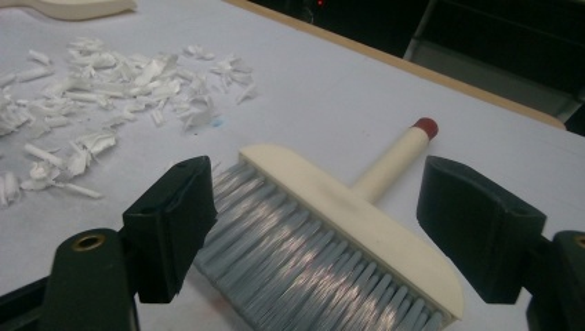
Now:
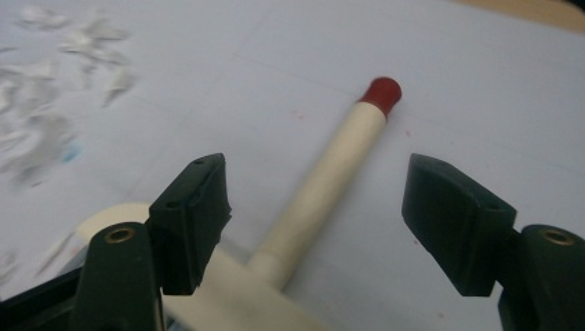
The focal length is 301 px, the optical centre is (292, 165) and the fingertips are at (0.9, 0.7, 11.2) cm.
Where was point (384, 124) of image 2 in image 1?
[426, 146]
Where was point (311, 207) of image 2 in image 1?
[374, 184]
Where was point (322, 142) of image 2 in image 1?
[383, 150]
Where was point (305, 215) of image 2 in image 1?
[371, 187]
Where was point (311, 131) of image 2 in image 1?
[375, 143]
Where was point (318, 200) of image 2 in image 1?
[377, 182]
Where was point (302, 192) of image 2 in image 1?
[371, 172]
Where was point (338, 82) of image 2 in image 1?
[393, 120]
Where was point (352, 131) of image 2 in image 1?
[407, 142]
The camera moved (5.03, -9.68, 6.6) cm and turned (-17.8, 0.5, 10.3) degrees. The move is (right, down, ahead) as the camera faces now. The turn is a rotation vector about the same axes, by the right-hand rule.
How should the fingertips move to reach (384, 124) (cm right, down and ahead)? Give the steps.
Match in image 1: (426, 146)
Lens distortion: small
Without the rotation = (426, 146) rotated by (17.8, -0.5, -10.3) degrees = (419, 21)
Disparity in y = 21 − 124 = -103 px
Pixels from centre = 21 − 165 = -144 px
Depth = (focal length × move down − pixels from centre × move ahead) ÷ disparity = (301 × (-9.68) − (-144) × 6.6) ÷ (-103) = (-2913.68 − (-950.4)) ÷ (-103) = -1963.28 ÷ (-103) = 19.1 cm
Right of the camera = (x − centre x) × depth ÷ focal length = (384 − 292) × 19.1 ÷ 301 = 5.8 cm
Down from the camera = (y − centre y) × depth ÷ focal length = (124 − 165) × 19.1 ÷ 301 = -2.6 cm
Offset = (right, down, depth) − fingertips = (5.8, -2.6, 19.1) − (0.9, 0.7, 11.2) = (4.9, -3.3, 7.9) cm
Between the fingers? no
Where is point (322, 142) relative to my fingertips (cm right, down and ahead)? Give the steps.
Match in image 1: (383, 150)
Lens distortion: small
Without the rotation = (383, 150) rotated by (17.8, -0.5, -10.3) degrees = (374, 35)
Disparity in y = 35 − 142 = -107 px
Pixels from centre = 35 − 165 = -130 px
Depth = (focal length × move down − pixels from centre × move ahead) ÷ disparity = (301 × (-9.68) − (-130) × 6.6) ÷ (-107) = (-2913.68 − (-858)) ÷ (-107) = -2055.68 ÷ (-107) = 19.2 cm
Right of the camera = (x − centre x) × depth ÷ focal length = (322 − 292) × 19.2 ÷ 301 = 1.9 cm
Down from the camera = (y − centre y) × depth ÷ focal length = (142 − 165) × 19.2 ÷ 301 = -1.5 cm
Offset = (right, down, depth) − fingertips = (1.9, -1.5, 19.2) − (0.9, 0.7, 11.2) = (1.0, -2.2, 8.0) cm
Between the fingers? no
